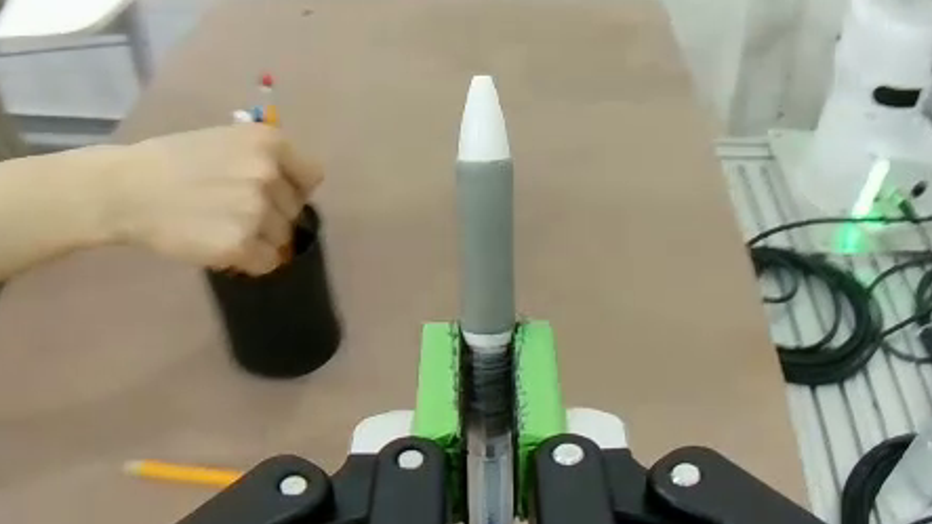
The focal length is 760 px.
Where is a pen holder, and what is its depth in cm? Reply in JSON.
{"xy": [280, 318], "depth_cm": 44.8}
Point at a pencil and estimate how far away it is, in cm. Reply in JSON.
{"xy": [150, 470], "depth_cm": 41.4}
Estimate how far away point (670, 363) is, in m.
0.48
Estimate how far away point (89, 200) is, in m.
0.38
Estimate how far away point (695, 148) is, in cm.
67.7
